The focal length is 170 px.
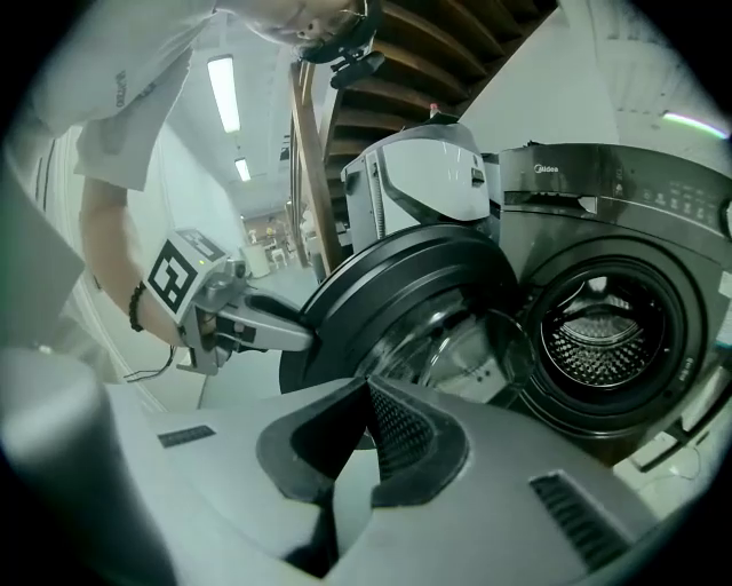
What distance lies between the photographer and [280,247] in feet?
11.671

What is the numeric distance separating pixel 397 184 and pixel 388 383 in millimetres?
710

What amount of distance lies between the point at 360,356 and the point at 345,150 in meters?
1.620

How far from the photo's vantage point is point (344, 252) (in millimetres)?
1783

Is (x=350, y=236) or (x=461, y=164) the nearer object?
(x=461, y=164)

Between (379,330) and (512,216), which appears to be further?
(512,216)

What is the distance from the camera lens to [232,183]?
2.729 metres

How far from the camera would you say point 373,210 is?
2.478 ft

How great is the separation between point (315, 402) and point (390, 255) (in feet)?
0.512

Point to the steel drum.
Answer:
[601,337]

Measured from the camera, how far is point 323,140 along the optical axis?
1095 mm

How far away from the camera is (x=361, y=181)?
2.429 feet

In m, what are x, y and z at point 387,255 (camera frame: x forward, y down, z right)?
(0.187, -0.040, 0.020)

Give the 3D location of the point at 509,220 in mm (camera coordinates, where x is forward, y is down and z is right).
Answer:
(303, -157, 308)

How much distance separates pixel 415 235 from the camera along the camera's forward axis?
19.7 cm

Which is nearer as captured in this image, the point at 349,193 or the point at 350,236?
the point at 349,193

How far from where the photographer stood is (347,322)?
0.189 metres

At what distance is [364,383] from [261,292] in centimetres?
17.9
